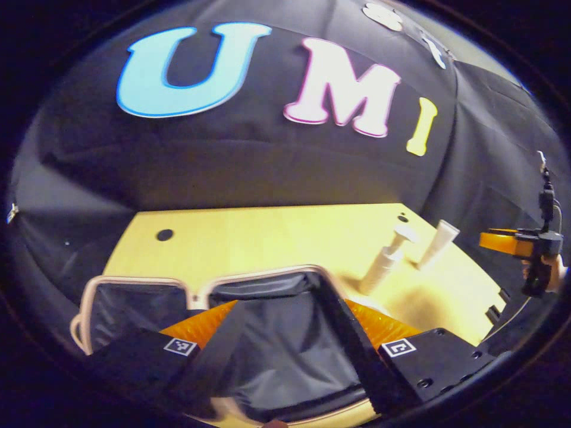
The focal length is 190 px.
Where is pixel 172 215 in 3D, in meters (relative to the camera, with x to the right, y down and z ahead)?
(-0.352, 0.003, 0.524)

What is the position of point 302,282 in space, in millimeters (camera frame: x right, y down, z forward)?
(29, 138, 322)

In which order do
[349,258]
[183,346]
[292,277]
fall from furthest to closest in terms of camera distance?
1. [349,258]
2. [292,277]
3. [183,346]

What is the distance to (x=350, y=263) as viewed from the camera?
43.4 centimetres

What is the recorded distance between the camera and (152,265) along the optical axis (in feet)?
1.141

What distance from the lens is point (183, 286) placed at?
260mm

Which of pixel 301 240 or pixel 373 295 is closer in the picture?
pixel 373 295

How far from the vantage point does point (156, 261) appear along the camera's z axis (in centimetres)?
36.3

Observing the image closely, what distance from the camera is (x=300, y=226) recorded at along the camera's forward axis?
0.553 metres

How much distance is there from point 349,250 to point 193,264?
0.384m

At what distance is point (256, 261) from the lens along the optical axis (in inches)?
16.25

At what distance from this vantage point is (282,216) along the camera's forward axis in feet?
1.941

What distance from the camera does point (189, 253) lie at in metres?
0.405

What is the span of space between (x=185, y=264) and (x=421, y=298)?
1.822ft

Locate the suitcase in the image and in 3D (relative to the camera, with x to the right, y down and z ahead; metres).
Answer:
(140,280), at (-0.258, 0.129, 0.246)

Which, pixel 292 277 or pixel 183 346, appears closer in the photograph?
pixel 183 346

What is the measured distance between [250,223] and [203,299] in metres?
0.319

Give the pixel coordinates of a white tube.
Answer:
(437, 241)

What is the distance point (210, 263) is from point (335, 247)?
1.022 ft

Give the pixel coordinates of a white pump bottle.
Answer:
[385,263]
